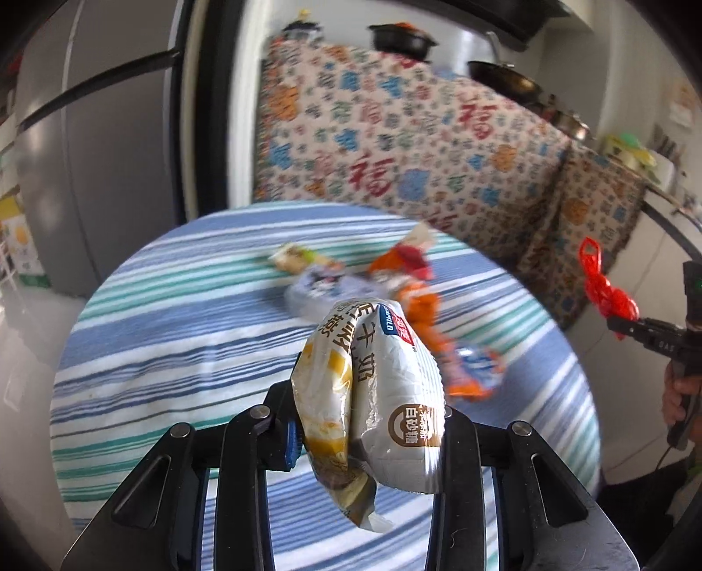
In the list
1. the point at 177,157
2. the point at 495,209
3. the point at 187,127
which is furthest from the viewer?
the point at 495,209

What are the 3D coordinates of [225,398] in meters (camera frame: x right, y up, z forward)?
(-0.091, -0.080, 0.174)

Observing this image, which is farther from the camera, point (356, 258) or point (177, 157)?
point (177, 157)

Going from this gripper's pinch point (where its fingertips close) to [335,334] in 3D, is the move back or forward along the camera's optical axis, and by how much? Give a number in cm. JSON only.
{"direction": "back", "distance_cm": 4.3}

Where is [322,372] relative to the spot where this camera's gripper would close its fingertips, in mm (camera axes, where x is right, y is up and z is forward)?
(-8, 9, -51)

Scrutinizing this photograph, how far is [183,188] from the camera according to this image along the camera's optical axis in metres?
0.522

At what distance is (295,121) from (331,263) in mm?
425

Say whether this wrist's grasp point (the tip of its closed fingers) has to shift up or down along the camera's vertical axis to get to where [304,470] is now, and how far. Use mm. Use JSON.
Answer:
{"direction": "down", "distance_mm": 83}

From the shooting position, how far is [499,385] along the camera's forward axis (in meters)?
0.226

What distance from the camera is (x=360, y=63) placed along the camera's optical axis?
1.414 feet

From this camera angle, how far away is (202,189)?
52.3 centimetres

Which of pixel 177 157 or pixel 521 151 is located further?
pixel 521 151

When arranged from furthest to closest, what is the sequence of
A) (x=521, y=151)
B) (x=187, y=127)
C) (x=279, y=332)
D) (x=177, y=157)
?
1. (x=521, y=151)
2. (x=177, y=157)
3. (x=187, y=127)
4. (x=279, y=332)

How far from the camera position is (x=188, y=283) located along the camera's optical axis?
25.7cm

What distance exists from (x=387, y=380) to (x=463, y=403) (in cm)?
17.4

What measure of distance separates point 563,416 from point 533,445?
0.803 ft

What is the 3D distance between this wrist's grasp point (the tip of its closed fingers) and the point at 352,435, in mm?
58

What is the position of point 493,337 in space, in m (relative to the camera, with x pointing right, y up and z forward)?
(0.169, -0.056, 0.281)

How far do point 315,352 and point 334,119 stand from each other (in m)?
0.585

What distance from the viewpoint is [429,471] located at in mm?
57

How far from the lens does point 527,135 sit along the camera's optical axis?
54.7 cm

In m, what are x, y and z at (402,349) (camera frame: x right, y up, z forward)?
(0.016, -0.018, 0.081)

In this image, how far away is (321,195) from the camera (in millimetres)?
636

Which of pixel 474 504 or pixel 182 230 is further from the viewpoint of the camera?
pixel 182 230

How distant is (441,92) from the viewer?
48.1cm

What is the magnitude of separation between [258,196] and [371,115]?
33.2 centimetres

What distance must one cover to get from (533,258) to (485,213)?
0.249 m
